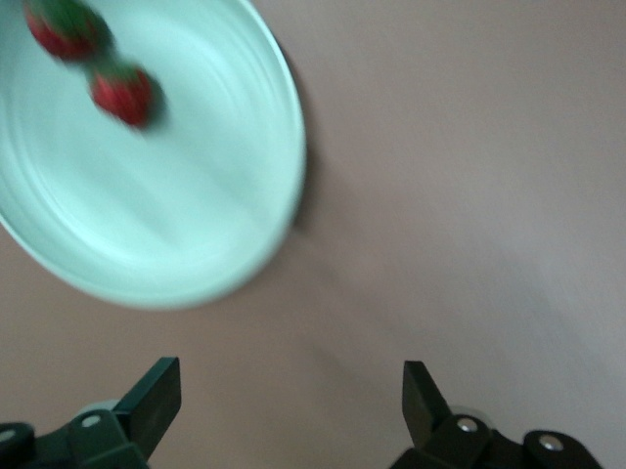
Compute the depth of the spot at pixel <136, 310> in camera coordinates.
The distance between the lens and the spot at pixel <136, 310> is 27.3 cm.
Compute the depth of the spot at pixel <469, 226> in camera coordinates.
The distance between the lens and the spot at pixel <469, 226> is 23.5 cm.
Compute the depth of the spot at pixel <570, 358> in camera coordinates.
The distance between the lens and the spot at pixel <570, 358> is 25.7 cm.
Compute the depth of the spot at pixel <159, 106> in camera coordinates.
The distance between the lens and the spot at pixel <159, 106> is 22.4 cm.
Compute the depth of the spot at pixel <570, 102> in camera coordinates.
The distance between the lens and the spot at pixel <570, 102> is 21.0 cm.
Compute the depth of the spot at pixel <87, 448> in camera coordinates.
The distance between the lens and the spot at pixel <87, 448> is 9.1 cm.
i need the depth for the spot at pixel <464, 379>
Looking through the camera, the spot at pixel <464, 379> is about 26.9 cm away.
